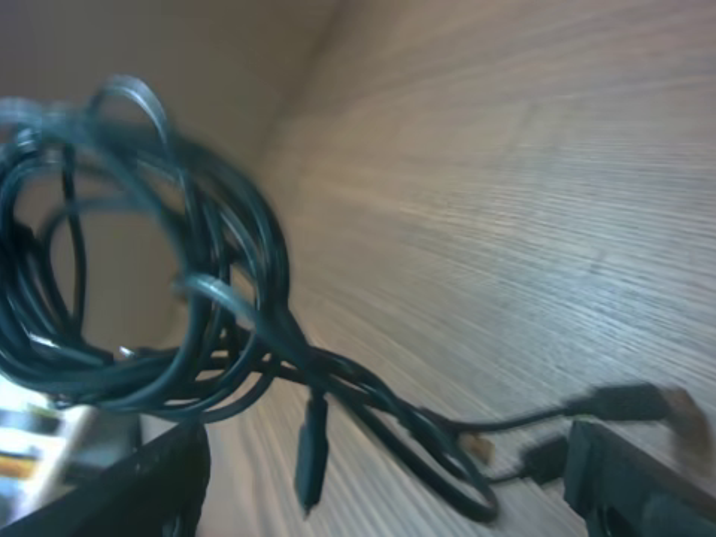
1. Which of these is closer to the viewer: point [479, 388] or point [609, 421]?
Point [609, 421] is closest.
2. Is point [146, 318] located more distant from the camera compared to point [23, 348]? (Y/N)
Y.
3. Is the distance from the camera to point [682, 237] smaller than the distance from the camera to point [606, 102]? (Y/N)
Y.
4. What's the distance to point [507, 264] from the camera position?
Roughly 272 mm.
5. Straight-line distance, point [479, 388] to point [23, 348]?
Close to 197 mm.
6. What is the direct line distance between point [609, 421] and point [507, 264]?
Roughly 106 mm.
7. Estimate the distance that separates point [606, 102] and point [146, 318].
Looks like 791 mm.
